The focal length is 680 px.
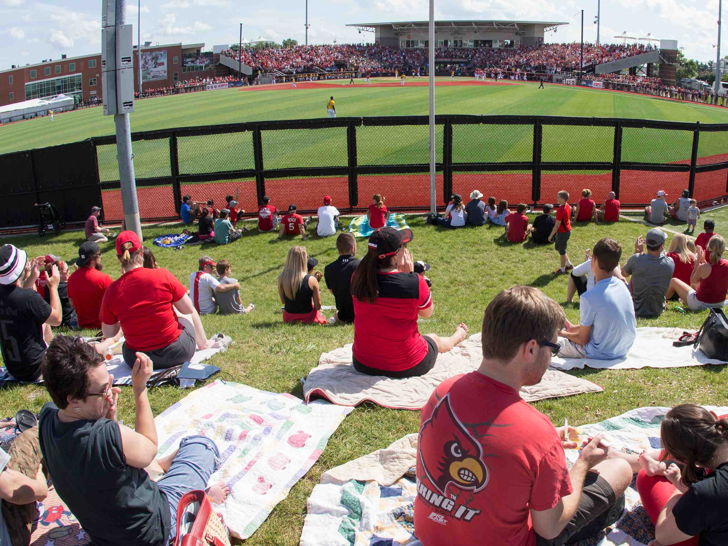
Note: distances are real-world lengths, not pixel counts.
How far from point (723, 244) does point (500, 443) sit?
662 centimetres

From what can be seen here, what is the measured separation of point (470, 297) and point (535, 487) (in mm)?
8048

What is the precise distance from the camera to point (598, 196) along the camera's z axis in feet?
54.5

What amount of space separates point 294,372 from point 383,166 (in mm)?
9893

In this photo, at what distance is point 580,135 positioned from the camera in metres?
16.4

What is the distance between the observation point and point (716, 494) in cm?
278

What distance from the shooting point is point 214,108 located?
49.6m

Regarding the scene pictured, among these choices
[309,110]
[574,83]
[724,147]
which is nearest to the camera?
[724,147]

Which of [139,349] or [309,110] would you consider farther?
[309,110]

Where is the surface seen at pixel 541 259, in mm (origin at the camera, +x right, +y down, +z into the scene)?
(3395, -252, 12727)

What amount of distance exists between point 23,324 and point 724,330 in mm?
6362

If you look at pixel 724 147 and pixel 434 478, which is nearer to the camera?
pixel 434 478

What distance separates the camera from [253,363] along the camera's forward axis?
686 centimetres

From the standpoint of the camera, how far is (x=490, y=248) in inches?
532

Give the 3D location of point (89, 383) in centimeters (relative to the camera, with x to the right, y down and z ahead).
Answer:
(-120, 50, 334)

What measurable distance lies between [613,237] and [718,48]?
48487 mm

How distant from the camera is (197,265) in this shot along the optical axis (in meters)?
14.3

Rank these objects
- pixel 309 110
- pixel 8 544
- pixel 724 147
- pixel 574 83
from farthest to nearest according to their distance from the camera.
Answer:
pixel 574 83 → pixel 309 110 → pixel 724 147 → pixel 8 544

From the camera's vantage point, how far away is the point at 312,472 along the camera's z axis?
4801mm

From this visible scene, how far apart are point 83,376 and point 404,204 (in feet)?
44.3

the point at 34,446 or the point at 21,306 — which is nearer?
the point at 34,446

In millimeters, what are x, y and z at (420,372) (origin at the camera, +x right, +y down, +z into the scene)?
(502, 861, 5938)

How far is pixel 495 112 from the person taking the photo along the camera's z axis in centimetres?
3923
